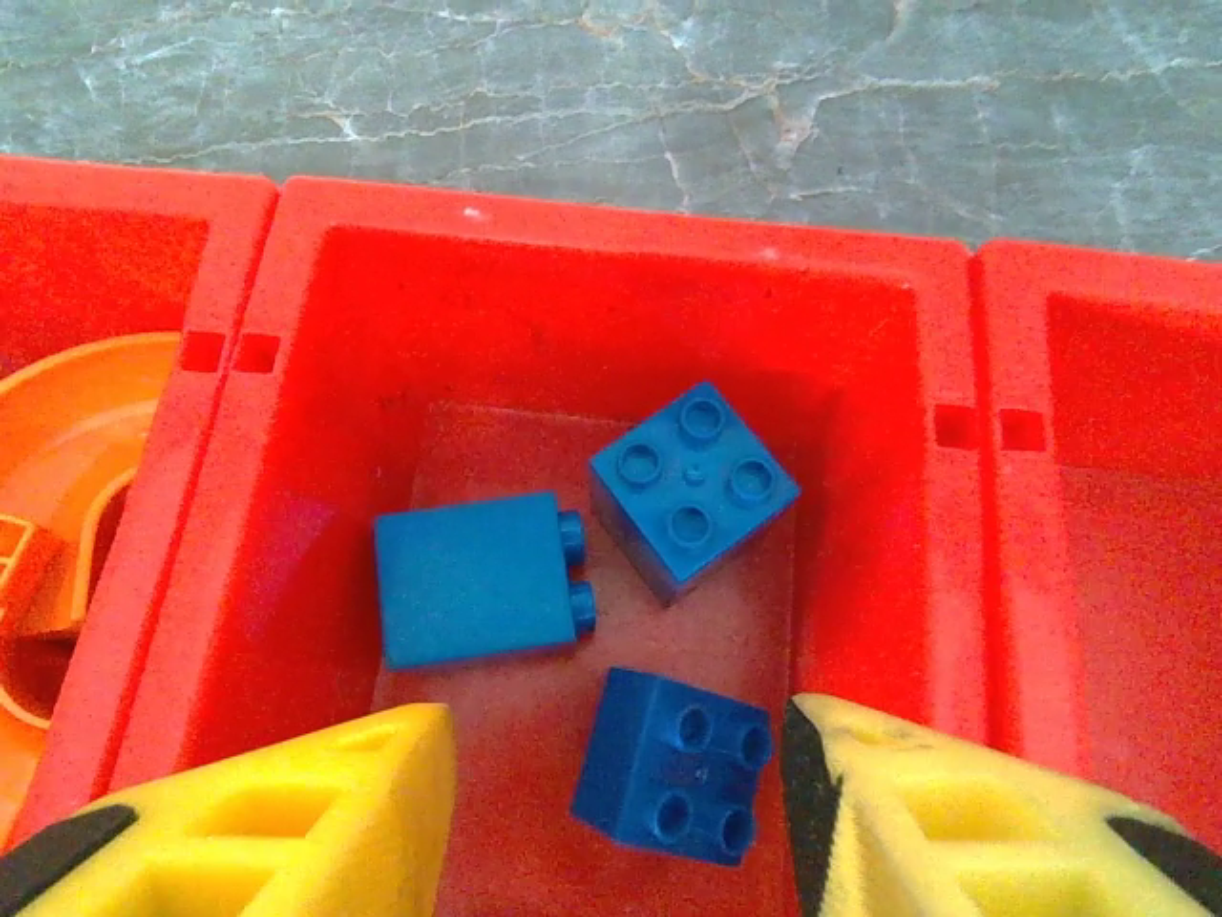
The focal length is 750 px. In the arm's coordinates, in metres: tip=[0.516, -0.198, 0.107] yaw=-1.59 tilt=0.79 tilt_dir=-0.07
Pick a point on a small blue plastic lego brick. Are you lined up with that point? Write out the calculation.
Small blue plastic lego brick: pixel (472, 574)
Where the gripper would land, going straight down: (598, 731)
Error right in the picture ≈ -0.027 m
Error up in the picture ≈ 0.030 m
Picture right, in the arm's axes = (cos(yaw), sin(yaw)) = (cos(-1.59), sin(-1.59)) = (-0.019, -1.000)
Picture up, in the arm's axes = (-sin(yaw), cos(yaw)) = (1.000, -0.019)
Move = error right × picture right + error up × picture up = -0.027 × (-0.019, -1.000) + 0.030 × (1.000, -0.019) = (0.031, 0.026) m
Goal = tip + move = (0.516, -0.198) + (0.031, 0.026) = (0.547, -0.172) m
Length of the move = √(0.031² + 0.026²) = 0.040 m
Lined up (within 0.02 m)? 0.040 ≥ 0.02, so no
